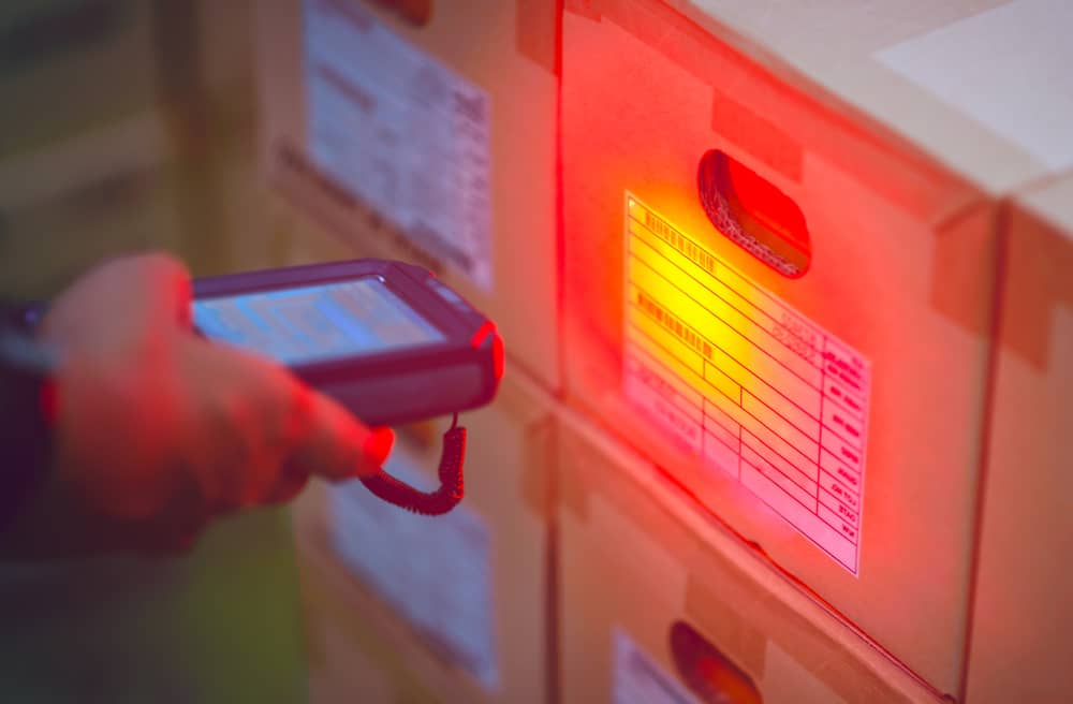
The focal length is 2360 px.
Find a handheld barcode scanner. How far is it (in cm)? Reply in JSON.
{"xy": [366, 349], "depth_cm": 92.5}
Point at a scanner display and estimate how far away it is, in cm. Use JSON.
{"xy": [317, 321], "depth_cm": 95.5}
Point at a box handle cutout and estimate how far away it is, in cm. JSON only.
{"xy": [754, 214], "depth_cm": 102.0}
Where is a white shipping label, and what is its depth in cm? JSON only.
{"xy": [746, 383], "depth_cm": 104.2}
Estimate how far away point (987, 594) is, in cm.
96.7
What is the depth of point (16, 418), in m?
0.858
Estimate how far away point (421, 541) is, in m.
1.388
